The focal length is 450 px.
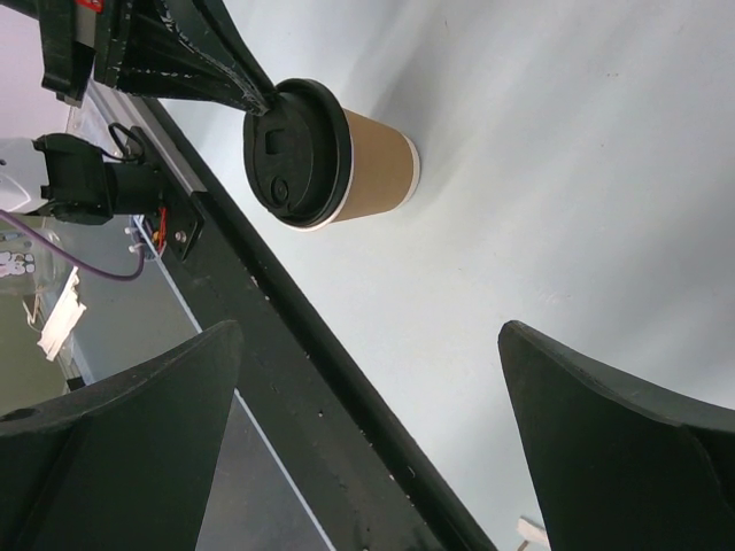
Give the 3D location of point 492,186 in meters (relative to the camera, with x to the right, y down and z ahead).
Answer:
(0.082, -0.063, 0.307)

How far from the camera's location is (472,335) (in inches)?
12.86

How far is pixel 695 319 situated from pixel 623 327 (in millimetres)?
36

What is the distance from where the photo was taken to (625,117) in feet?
0.834

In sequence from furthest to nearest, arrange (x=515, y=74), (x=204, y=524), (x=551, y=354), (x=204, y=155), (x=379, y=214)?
(x=204, y=524), (x=204, y=155), (x=379, y=214), (x=515, y=74), (x=551, y=354)

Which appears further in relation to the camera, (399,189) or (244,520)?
(244,520)

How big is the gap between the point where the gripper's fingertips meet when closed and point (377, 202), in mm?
169

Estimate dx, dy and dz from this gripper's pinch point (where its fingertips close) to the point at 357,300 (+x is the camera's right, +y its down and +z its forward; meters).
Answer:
(-0.012, 0.002, 0.242)

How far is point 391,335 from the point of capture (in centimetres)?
37.3

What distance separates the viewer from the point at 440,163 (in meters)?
0.329

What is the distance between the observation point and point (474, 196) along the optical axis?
31.6 cm

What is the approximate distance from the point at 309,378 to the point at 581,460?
362mm

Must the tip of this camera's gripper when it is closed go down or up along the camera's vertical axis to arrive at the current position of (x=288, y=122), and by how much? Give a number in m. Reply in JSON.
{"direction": "up", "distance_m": 0.107}

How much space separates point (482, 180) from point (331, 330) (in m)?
0.196

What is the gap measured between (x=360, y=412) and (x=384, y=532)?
10.5 cm

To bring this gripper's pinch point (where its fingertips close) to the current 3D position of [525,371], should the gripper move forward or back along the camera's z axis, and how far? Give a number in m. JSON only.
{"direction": "back", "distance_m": 0.021}

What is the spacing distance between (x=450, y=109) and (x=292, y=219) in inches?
5.54

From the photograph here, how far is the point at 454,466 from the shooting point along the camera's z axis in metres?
0.347

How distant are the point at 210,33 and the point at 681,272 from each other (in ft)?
0.888

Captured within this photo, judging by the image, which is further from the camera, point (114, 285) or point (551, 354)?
point (114, 285)

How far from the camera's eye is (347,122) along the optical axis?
25.7 cm

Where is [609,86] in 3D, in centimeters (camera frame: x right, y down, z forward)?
(13.7, -11.1, 25.8)

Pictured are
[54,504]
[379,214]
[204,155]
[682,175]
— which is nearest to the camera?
[54,504]

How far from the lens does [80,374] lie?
0.813 m

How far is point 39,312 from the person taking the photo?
92.7 cm

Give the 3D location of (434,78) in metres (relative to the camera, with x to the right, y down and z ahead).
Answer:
(0.045, -0.145, 0.325)

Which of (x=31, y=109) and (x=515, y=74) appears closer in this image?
(x=515, y=74)
